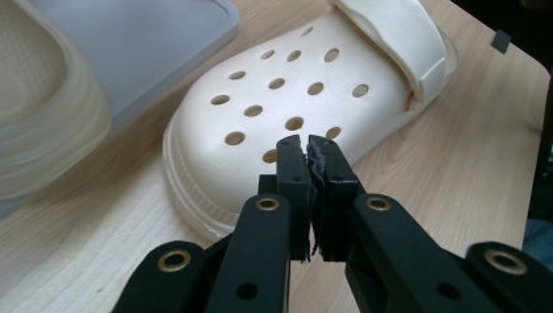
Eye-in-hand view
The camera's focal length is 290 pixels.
Prompt: At which pixel can you see a clog, and how far away, in cm?
Response: (293, 97), 15.1 centimetres

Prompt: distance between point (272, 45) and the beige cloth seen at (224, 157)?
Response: I don't see a beige cloth.

Prompt: From where the camera sits, does point (411, 255) lie nearer than point (110, 274)?
Response: yes

